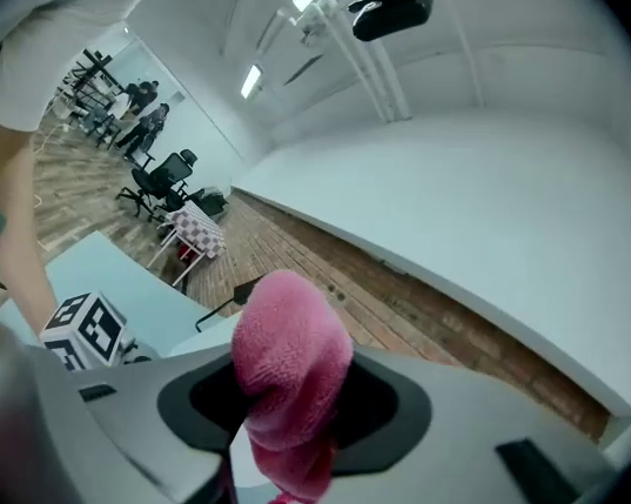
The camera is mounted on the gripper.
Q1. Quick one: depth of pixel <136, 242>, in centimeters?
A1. Depth: 142.3 centimeters.

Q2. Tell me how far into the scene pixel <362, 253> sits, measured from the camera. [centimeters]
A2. 83.8 centimeters or so.

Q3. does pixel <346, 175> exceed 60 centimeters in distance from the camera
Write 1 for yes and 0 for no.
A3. 1

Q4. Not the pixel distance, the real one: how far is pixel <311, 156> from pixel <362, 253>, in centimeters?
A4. Close to 145.1 centimeters.

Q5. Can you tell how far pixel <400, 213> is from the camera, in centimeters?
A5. It's about 69.0 centimeters away.

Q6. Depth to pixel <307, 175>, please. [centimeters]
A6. About 148.0 centimeters from the camera.

